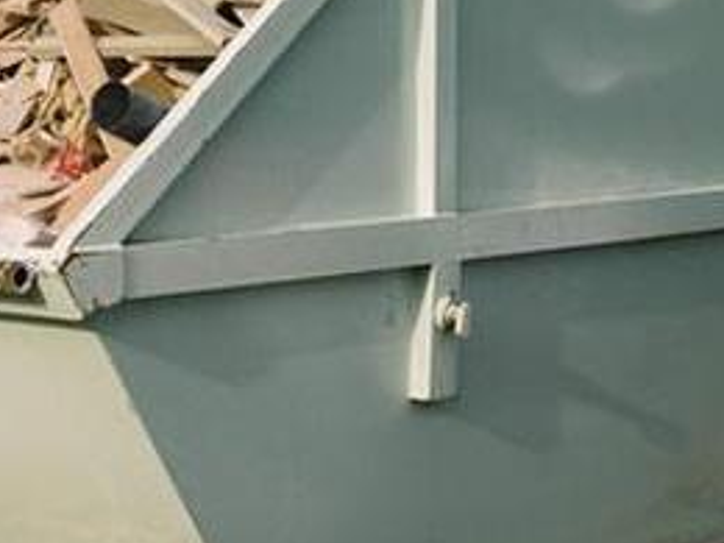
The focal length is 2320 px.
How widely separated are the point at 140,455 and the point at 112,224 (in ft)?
1.57

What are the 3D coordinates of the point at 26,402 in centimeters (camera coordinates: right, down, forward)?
(-64, 25, 441)

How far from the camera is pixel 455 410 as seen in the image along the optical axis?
4.94 metres

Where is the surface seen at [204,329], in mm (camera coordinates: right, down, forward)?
(-295, 110, 4355)

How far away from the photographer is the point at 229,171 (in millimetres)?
4353

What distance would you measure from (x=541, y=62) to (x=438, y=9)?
440 mm

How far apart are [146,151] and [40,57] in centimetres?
88

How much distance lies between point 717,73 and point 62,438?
2066mm

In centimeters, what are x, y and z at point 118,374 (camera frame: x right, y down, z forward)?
(-44, 19, 421)

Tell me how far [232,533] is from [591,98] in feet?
4.59

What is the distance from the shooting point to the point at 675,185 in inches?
219

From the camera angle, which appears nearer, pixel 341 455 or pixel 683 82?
pixel 341 455

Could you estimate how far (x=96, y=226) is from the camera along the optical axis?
4083 millimetres

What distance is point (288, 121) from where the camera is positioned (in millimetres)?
4466

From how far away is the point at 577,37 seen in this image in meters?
5.20

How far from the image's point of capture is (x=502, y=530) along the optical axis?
203 inches

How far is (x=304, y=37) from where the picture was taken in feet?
14.7

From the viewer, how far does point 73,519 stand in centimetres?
460

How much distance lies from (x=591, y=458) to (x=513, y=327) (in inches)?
18.1
